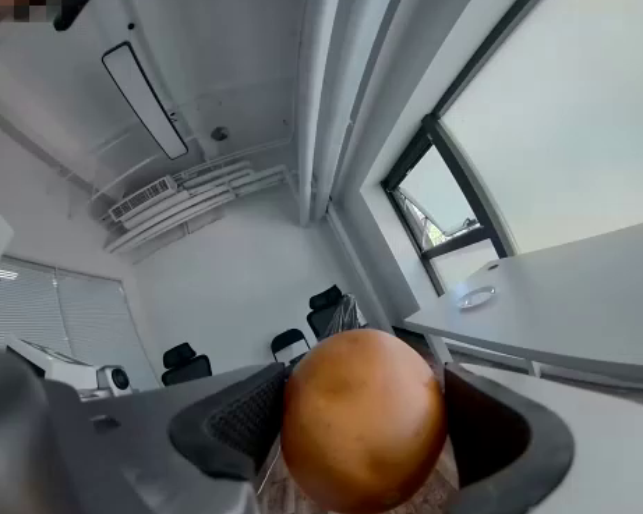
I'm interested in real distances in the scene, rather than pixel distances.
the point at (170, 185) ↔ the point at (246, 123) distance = 1.20 metres
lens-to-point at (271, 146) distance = 2.79 metres
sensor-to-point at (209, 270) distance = 2.90 metres
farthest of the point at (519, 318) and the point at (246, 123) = the point at (246, 123)
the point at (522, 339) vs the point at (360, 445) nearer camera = the point at (360, 445)
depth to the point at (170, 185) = 2.36 metres
